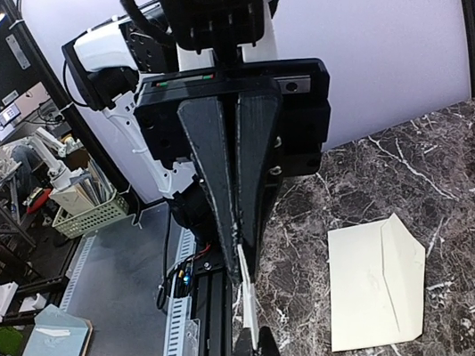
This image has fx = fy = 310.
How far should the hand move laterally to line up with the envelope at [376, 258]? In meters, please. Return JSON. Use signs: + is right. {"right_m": 0.187}
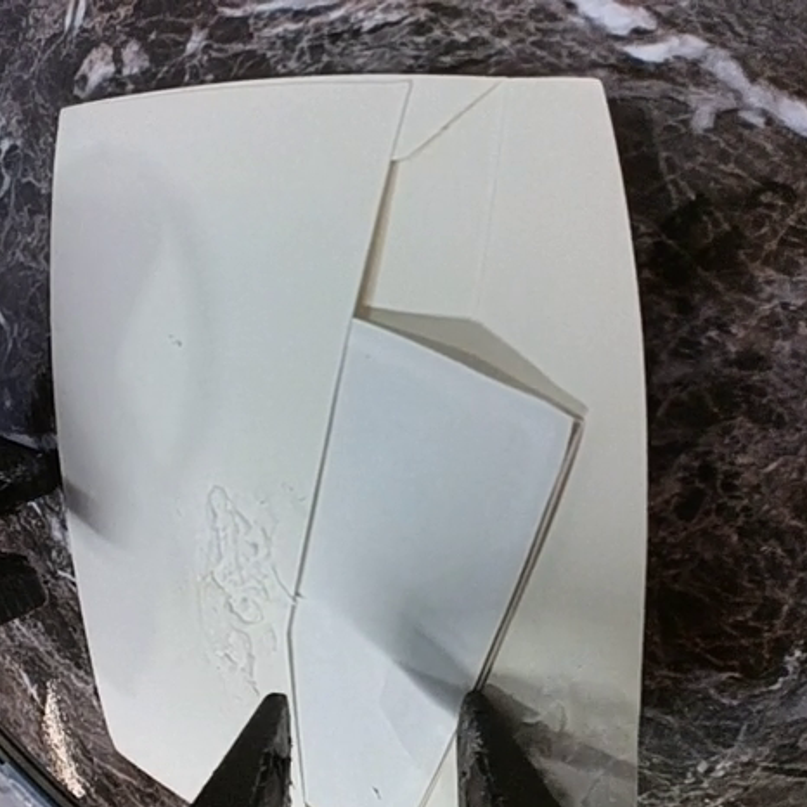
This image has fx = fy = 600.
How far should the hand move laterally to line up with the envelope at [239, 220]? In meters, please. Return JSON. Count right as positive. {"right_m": -0.025}
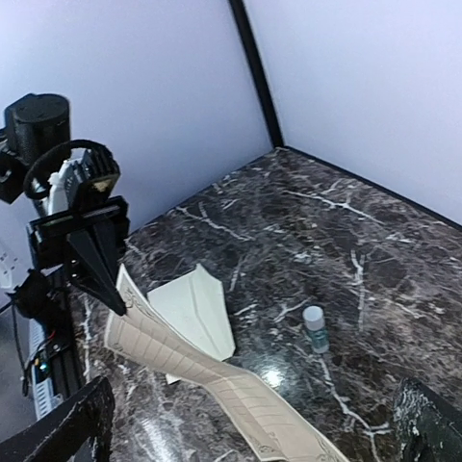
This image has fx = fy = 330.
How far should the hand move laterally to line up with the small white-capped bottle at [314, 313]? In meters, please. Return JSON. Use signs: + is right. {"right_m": 0.075}
